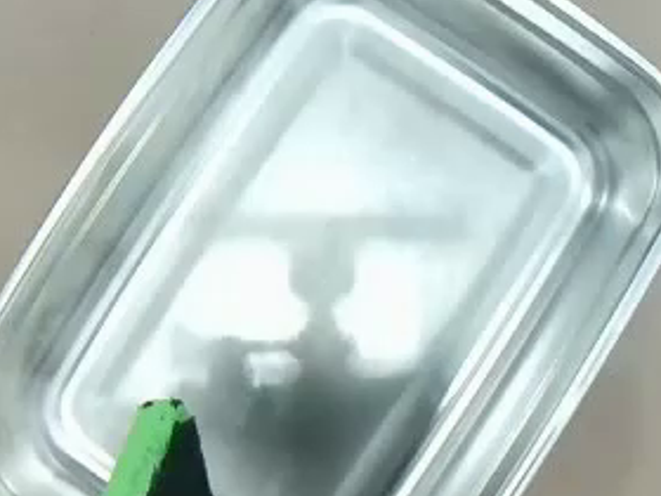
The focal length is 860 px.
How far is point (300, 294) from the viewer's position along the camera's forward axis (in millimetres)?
250

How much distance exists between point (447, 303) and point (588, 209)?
5.2 centimetres

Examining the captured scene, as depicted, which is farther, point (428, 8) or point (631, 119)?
point (428, 8)

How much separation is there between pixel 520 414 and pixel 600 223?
62 millimetres

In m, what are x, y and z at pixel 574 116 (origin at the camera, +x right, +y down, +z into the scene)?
(0.071, -0.038, 0.242)

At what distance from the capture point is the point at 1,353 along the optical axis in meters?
0.21

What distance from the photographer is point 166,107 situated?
0.751 ft

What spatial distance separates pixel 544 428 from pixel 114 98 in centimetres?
15.5

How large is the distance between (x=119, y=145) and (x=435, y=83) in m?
0.10

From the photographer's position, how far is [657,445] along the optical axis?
0.25 metres

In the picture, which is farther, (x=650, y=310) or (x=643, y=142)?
(x=650, y=310)

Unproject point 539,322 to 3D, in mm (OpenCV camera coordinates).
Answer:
(62, 22, 250)

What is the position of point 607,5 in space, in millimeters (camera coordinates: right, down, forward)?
(87, -77, 256)

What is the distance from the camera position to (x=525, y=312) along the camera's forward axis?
9.85 inches

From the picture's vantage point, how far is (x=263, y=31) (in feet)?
0.83

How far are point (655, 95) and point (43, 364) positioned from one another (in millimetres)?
188

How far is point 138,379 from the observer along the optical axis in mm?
248

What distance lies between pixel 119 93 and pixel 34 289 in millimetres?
68

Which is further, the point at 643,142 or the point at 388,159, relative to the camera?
the point at 388,159

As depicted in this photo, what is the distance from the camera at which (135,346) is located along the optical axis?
0.25 m

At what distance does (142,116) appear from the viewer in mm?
213
